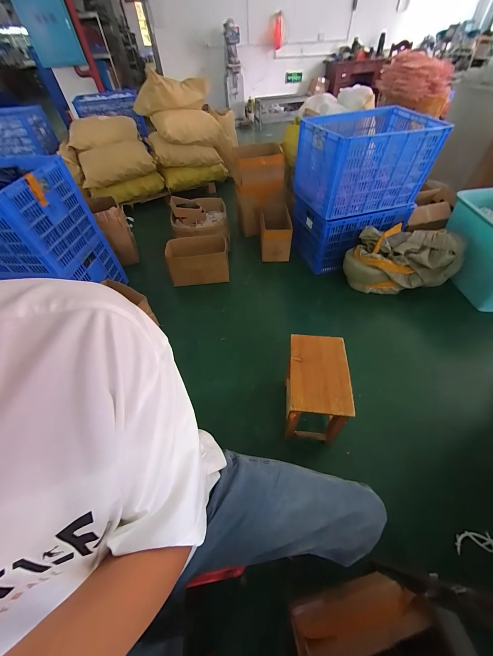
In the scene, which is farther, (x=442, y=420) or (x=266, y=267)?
(x=266, y=267)

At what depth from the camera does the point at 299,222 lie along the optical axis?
5.559ft

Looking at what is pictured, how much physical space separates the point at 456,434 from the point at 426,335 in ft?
1.747

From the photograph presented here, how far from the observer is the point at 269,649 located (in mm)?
638

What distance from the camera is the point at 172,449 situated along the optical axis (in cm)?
23.6

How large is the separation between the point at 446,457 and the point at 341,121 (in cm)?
176.9

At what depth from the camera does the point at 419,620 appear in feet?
1.556

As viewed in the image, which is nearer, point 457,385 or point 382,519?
point 382,519

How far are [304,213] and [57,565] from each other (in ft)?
5.902

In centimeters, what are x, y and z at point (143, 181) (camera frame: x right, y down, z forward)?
(-89.5, -127.8, 212.2)

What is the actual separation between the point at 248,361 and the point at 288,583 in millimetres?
846

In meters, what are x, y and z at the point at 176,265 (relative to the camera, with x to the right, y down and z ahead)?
(-0.439, -0.397, 1.535)

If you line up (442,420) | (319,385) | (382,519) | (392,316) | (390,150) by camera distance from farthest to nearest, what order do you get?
(392,316)
(390,150)
(442,420)
(319,385)
(382,519)

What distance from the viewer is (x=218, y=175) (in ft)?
7.550

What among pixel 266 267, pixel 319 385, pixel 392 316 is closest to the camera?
pixel 319 385

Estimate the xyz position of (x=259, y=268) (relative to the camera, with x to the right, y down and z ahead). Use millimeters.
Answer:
(95, -443, 1794)

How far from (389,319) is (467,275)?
43.4cm

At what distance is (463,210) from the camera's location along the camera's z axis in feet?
4.532

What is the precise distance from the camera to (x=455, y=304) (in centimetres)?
138.4

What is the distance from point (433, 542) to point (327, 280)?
1.321 m

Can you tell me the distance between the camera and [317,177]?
55.75 inches

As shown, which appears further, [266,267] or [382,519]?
[266,267]

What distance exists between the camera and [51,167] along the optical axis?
3.655ft
